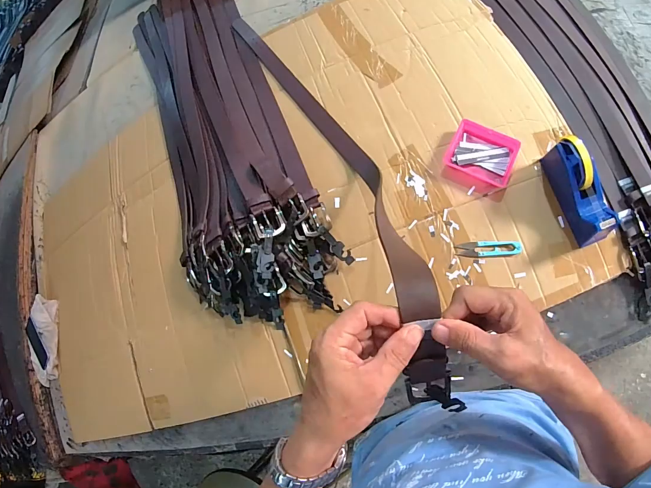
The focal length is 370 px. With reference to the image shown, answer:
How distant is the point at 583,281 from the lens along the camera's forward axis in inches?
18.02

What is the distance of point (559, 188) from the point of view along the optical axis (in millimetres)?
485

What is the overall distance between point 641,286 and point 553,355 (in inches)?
14.96

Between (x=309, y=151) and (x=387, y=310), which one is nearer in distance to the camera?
(x=387, y=310)

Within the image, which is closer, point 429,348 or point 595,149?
point 429,348

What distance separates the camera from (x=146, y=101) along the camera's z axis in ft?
2.826

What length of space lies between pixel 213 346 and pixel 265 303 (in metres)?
0.150

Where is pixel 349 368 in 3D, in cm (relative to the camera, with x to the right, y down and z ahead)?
(1.7, 9.0, 25.5)

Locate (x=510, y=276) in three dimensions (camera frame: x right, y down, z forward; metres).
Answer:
(0.276, 0.045, 0.498)

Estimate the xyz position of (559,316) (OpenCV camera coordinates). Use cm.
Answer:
(35.9, 10.5, 47.2)

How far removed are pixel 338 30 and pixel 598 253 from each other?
2.174 ft

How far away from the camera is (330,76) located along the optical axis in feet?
2.212

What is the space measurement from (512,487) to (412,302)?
0.186 m

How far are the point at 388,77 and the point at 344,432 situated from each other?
0.602 meters

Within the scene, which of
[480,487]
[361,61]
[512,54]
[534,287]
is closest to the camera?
[480,487]

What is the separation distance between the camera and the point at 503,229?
0.517 meters

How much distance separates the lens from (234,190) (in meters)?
0.634

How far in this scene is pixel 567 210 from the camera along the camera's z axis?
0.473 metres

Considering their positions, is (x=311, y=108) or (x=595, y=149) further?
(x=311, y=108)

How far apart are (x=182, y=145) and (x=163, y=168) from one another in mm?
78

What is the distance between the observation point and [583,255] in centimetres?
46.5

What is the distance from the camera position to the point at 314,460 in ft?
0.831

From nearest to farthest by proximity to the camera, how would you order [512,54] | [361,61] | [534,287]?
[534,287], [512,54], [361,61]
